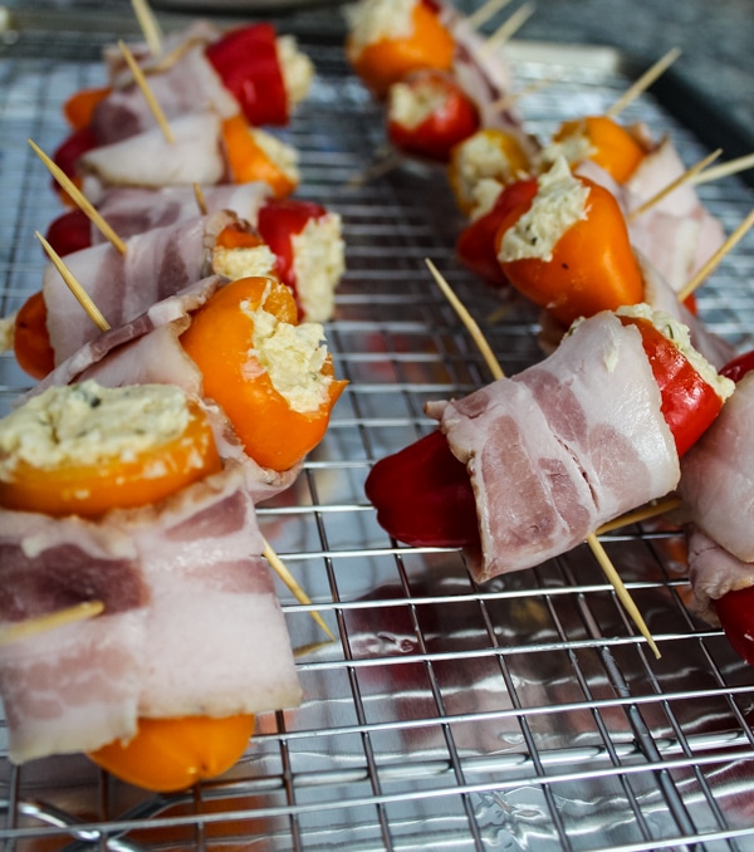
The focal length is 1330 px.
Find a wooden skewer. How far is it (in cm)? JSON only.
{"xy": [591, 537], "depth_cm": 20.2}
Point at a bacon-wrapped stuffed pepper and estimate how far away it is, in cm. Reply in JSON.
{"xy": [552, 445], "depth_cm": 19.4}
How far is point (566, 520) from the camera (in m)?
0.194
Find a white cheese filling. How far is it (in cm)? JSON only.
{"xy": [289, 358], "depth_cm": 18.9}
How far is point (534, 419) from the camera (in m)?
0.195
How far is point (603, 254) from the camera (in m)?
0.215
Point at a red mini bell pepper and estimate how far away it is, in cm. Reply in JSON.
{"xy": [445, 483], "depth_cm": 19.9}
